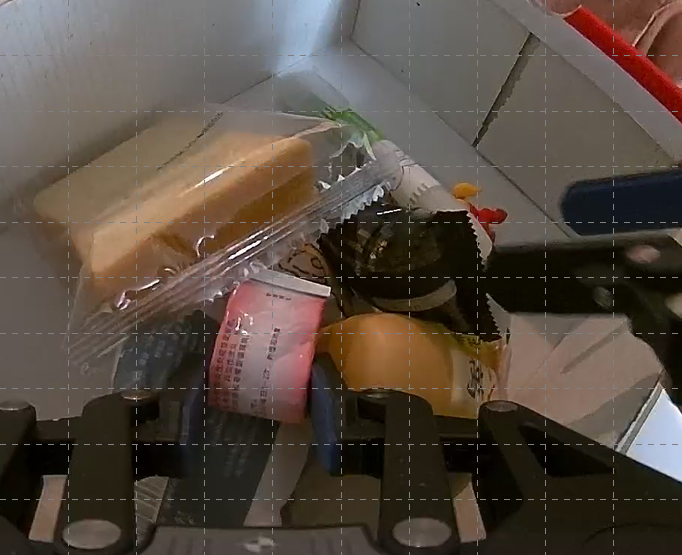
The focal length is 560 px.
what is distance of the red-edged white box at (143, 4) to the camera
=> 0.184 metres.
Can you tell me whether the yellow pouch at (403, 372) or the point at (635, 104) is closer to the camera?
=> The yellow pouch at (403, 372) is closest.
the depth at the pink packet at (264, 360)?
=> It's about 0.145 metres away.
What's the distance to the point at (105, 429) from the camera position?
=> About 0.085 metres.
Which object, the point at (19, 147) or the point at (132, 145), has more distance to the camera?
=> Probably the point at (132, 145).
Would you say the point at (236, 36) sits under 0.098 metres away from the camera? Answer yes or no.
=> No
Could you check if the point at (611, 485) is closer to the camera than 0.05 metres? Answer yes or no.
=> No
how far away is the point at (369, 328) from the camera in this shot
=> Approximately 0.163 metres.
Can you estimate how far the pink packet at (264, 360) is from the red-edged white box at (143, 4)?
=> About 0.140 metres, straight-line.
